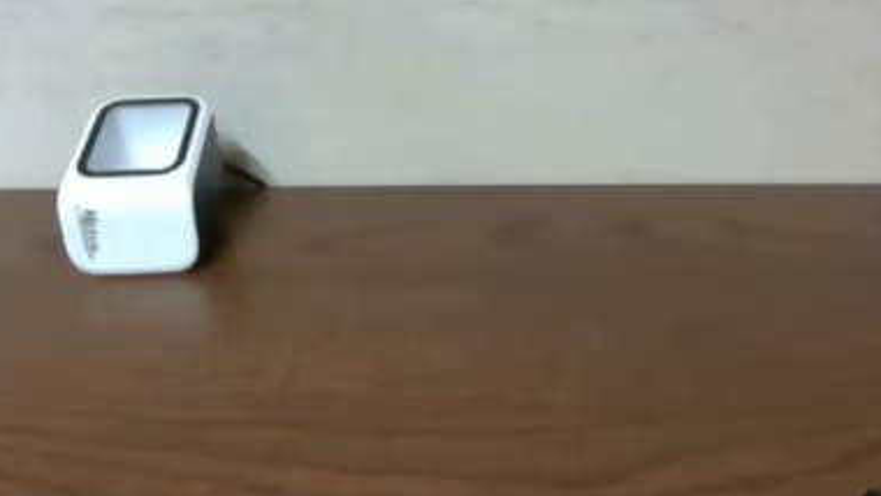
- How wide is the scanner where the fingers would close on it?
- My estimate is 9 cm.
- Work out how far the scanner is from the camera's viewpoint.
- About 47 cm from the camera.
